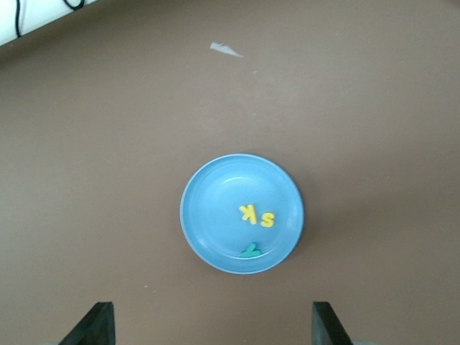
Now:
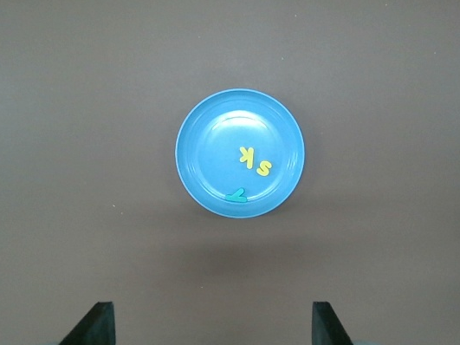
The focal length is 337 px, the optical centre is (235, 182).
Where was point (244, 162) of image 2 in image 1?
[247, 219]
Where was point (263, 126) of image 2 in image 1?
[256, 182]
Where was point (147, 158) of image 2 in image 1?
[161, 237]
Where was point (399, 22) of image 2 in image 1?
[356, 45]
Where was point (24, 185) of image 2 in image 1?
[67, 287]
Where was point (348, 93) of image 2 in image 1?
[327, 126]
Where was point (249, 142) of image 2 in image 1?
[247, 199]
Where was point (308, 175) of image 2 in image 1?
[312, 213]
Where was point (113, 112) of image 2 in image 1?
[121, 205]
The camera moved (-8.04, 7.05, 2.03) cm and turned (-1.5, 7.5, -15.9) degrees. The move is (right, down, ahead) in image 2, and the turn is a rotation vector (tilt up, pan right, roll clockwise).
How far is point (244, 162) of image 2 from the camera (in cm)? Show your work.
In image 1: (247, 219)
Lens distortion: small
Corrected for the turn = (247, 219) rotated by (1.5, -7.5, 15.9) degrees = (194, 206)
Parallax in x = 194 − 244 = -50 px
Pixels from centre = 194 − 235 = -41 px
Depth = (focal length × move right − pixels from centre × move ahead) ÷ parallax = (337 × (-8.04) − (-41) × 2.03) ÷ (-50) = (-2709.48 − (-83.23)) ÷ (-50) = -2626.25 ÷ (-50) = 52.5 cm
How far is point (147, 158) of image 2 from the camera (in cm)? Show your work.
In image 1: (161, 237)
Lens distortion: small
Corrected for the turn = (161, 237) rotated by (1.5, -7.5, 15.9) degrees = (102, 201)
Parallax in x = 102 − 147 = -45 px
Pixels from centre = 102 − 235 = -133 px
Depth = (focal length × move right − pixels from centre × move ahead) ÷ parallax = (337 × (-8.04) − (-133) × 2.03) ÷ (-45) = (-2709.48 − (-269.99)) ÷ (-45) = -2439.49 ÷ (-45) = 54.2 cm
